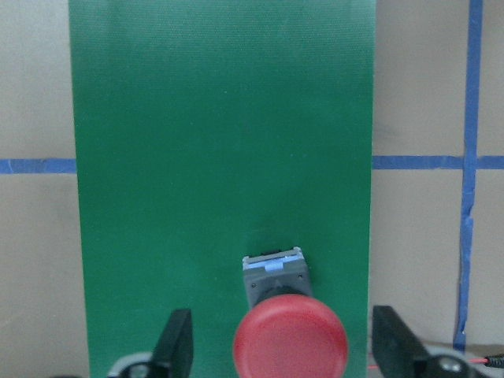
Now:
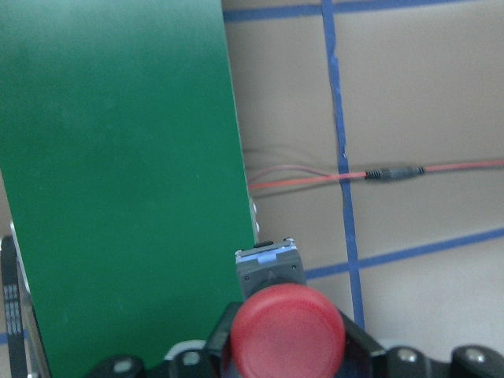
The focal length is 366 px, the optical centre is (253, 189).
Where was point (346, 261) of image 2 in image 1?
out of view
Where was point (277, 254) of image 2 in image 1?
moved
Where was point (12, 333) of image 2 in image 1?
out of view
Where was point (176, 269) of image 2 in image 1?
out of view
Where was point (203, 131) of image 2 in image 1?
hidden
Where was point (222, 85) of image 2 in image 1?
[354, 290]
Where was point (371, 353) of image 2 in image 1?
on the gripper
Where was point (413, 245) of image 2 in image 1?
out of view
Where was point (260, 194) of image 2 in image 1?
hidden
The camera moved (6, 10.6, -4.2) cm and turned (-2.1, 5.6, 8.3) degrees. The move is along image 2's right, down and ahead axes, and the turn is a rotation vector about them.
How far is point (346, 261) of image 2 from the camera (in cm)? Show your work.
Match in image 1: out of view, so can't triangulate
Estimated depth ~ 34.7 cm
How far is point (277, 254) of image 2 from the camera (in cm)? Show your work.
Match in image 1: it moved, so can't triangulate
Estimated depth ~ 16.7 cm
